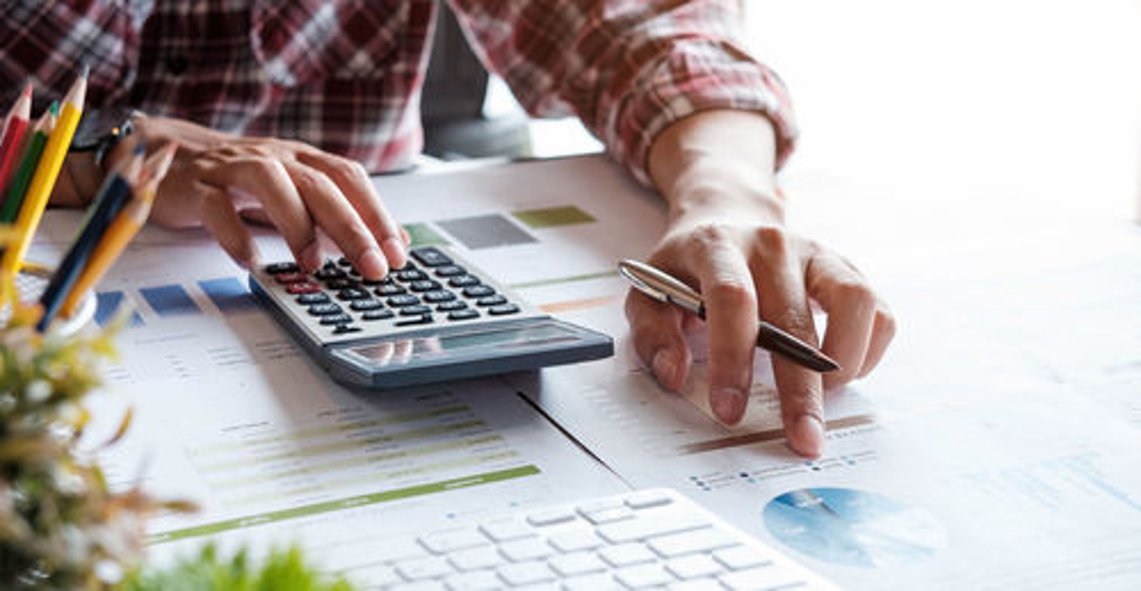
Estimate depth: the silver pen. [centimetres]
around 111.4 centimeters
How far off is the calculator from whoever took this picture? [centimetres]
around 108.5 centimeters
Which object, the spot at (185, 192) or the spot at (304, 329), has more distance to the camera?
the spot at (185, 192)
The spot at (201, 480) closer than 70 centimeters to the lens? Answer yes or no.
no
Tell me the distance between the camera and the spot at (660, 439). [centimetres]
around 100.9 centimeters
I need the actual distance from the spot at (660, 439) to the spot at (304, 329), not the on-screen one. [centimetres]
around 19.7 centimeters
